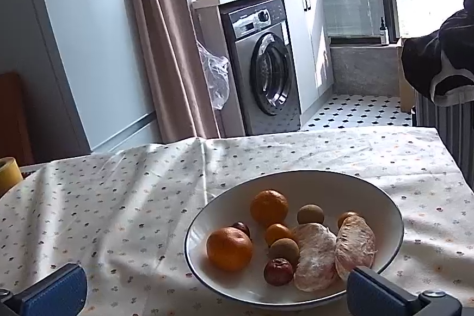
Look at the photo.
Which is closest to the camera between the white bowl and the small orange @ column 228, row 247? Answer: small orange
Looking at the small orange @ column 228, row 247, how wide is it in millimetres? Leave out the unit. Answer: 43
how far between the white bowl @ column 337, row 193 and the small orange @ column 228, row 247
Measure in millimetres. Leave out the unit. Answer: 141
